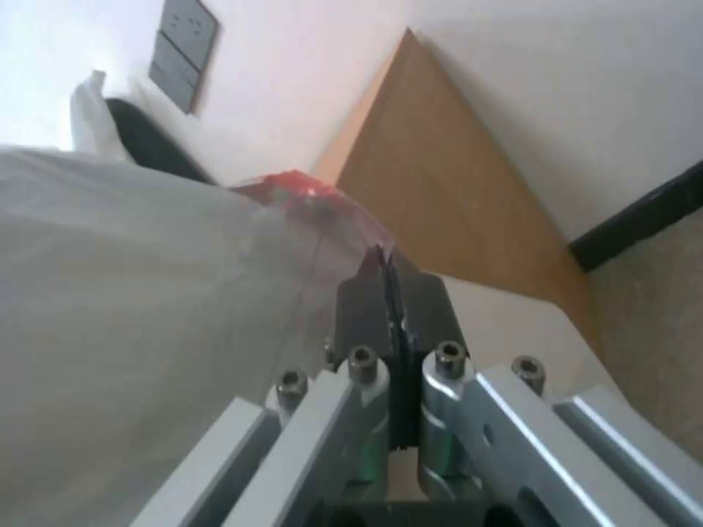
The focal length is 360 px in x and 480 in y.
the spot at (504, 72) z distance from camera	0.510 meters
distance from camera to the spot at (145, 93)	0.724 meters
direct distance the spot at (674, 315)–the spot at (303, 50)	0.615 meters
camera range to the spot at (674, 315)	0.476 meters
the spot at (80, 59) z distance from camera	0.730 meters
